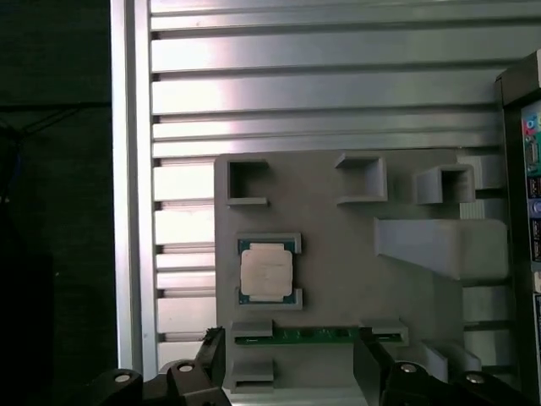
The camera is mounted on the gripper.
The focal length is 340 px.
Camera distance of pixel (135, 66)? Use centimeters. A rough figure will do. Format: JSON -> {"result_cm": 31}
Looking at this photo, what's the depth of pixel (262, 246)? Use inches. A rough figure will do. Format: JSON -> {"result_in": 11}
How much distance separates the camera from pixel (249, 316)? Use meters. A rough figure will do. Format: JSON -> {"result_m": 0.29}
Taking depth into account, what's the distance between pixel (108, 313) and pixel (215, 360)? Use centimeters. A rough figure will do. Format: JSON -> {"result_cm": 118}
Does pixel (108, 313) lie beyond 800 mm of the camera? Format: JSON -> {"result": true}
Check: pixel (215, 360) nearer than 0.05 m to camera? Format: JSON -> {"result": false}
